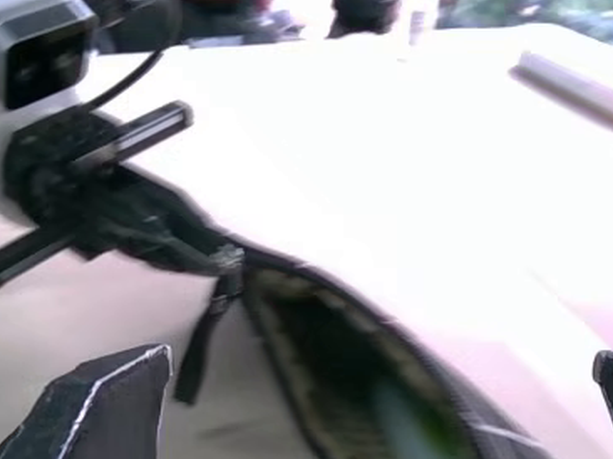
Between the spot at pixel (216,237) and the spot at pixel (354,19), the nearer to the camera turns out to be the spot at pixel (216,237).
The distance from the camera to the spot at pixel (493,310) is 36.3 centimeters.
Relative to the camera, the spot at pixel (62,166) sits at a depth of 28.6 centimeters.
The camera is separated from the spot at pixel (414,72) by 69.9 centimeters.
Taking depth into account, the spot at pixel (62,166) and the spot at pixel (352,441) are 16.5 centimeters apart.
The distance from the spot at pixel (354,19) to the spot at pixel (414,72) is 20.8 centimeters.
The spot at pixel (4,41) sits 26.6 centimeters from the camera.
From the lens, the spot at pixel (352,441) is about 25.1 centimeters away.
